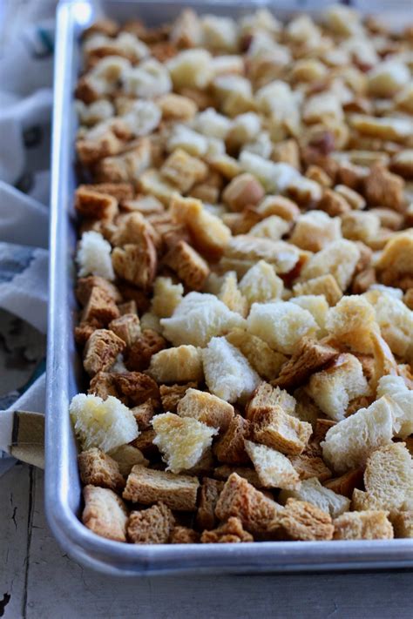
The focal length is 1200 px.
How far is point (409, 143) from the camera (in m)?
0.67
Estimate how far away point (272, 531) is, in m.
0.44
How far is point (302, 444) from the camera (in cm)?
47.1
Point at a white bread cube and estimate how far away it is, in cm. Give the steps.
Pixel: (199, 320)
Edges: (163, 327), (238, 313)
Size in pixels = √((238 - 163)² + (327 - 313)²) = 76 px
True size ≈ 3.3 cm
Depth = focal length × true size / size in pixels = 1200 × 3.3 / 76 = 52.1 cm
